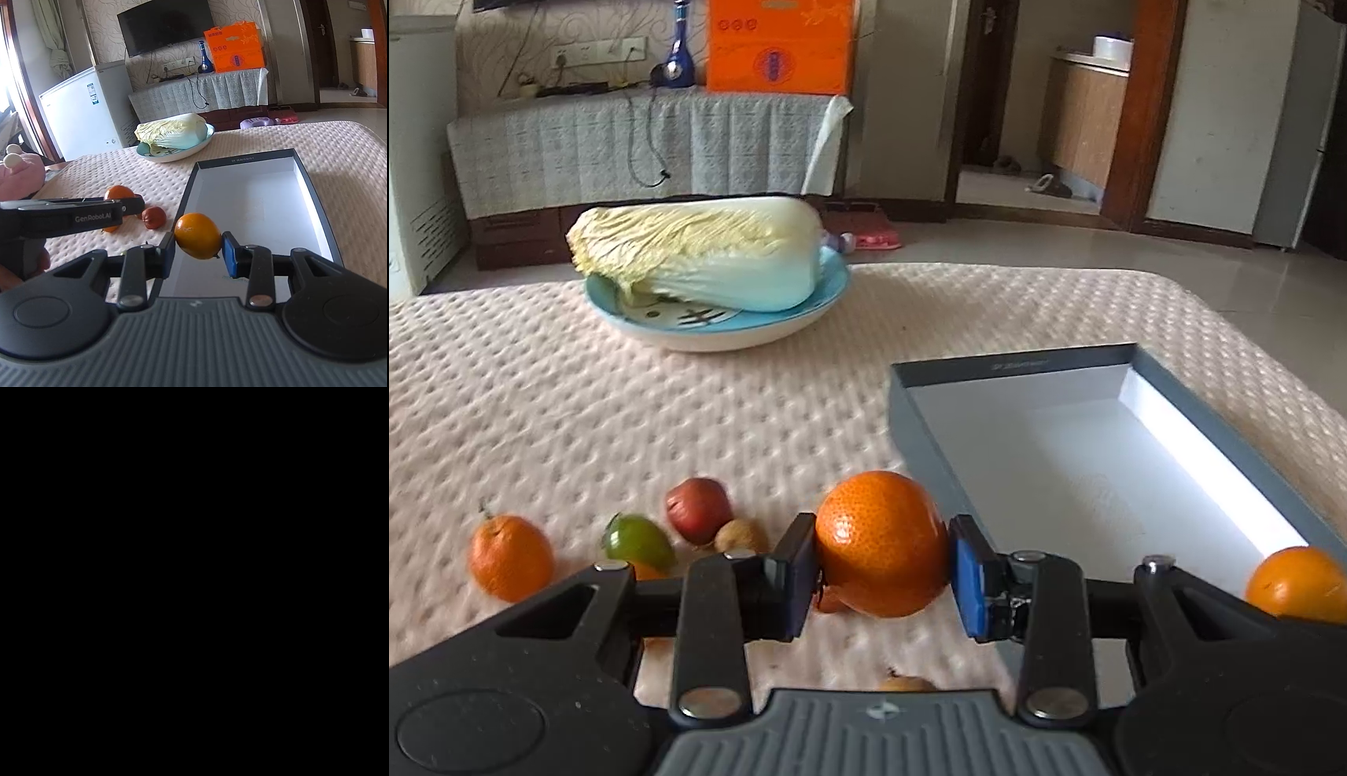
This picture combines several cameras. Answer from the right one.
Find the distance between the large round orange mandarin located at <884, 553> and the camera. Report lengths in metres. 0.130 m
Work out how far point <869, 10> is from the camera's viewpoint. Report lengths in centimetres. 172.9 cm
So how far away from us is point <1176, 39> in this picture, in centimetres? 195.3 cm
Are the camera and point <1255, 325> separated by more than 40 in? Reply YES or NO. YES
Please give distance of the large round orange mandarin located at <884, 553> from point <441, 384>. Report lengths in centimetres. 36.0 cm
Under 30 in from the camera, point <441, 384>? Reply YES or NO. YES
